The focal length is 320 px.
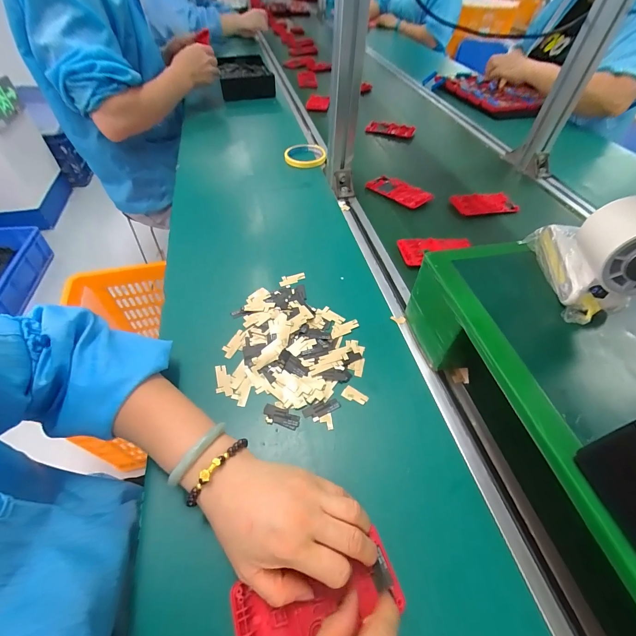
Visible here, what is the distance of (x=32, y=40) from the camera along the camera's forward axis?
2.107 ft

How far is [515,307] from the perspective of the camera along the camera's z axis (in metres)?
0.318

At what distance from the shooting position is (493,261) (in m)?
0.333

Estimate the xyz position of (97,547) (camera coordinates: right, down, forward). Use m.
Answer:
(-0.163, 0.169, 0.233)

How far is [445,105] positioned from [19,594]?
1.356m

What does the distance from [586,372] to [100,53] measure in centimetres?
97.0

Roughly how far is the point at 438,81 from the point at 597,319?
1062 millimetres

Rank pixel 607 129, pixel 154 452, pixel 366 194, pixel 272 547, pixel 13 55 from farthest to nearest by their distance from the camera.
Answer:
pixel 13 55 → pixel 607 129 → pixel 366 194 → pixel 154 452 → pixel 272 547

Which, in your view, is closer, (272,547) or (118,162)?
(272,547)

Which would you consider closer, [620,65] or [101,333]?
[101,333]

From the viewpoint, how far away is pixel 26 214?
161.6 cm

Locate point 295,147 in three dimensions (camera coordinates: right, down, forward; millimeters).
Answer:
(-52, -384, 712)

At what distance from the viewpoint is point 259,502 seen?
0.772ft

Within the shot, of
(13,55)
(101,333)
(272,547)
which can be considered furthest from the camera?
(13,55)

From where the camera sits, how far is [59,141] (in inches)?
70.72

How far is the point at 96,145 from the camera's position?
79.9cm

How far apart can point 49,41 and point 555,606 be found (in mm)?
1124

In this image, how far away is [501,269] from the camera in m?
0.328

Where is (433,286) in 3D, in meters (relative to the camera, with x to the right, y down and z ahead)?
(0.124, -0.034, 0.339)

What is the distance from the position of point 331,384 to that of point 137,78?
823mm

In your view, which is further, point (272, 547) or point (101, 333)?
point (101, 333)

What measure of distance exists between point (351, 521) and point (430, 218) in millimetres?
510

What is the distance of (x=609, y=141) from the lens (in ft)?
3.237
